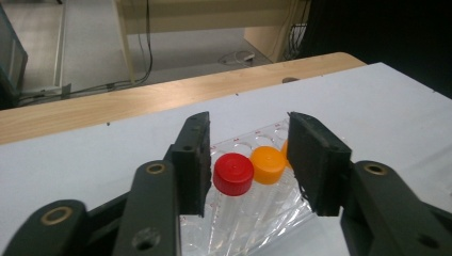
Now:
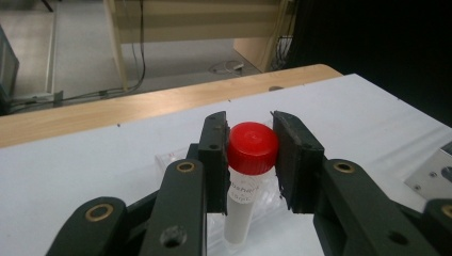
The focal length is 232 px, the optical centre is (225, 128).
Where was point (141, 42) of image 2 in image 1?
[147, 32]
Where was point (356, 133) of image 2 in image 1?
[386, 133]
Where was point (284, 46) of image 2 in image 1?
[297, 35]
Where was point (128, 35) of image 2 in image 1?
[134, 25]
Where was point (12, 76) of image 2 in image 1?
[20, 69]
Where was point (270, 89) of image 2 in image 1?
[283, 80]
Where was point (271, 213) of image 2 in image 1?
[285, 235]
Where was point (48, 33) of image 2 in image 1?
[57, 26]
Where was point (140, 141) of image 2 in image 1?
[131, 142]
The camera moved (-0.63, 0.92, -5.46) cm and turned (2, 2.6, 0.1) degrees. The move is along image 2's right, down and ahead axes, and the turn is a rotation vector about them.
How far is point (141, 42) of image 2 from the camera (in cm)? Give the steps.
In image 1: (147, 32)
Lens distortion: small
Corrected for the turn = (147, 32) rotated by (-2, -2.6, -0.1) degrees = (136, 40)
Parallax in x = 136 - 141 = -5 px, too small to triangulate
Estimated depth ≈ 137.7 cm
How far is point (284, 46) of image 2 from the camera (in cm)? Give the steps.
In image 1: (297, 35)
Lens distortion: small
Corrected for the turn = (297, 35) rotated by (-2, -2.6, -0.1) degrees = (285, 45)
Parallax in x = 285 - 284 = 1 px, too small to triangulate
Estimated depth ≈ 191.3 cm
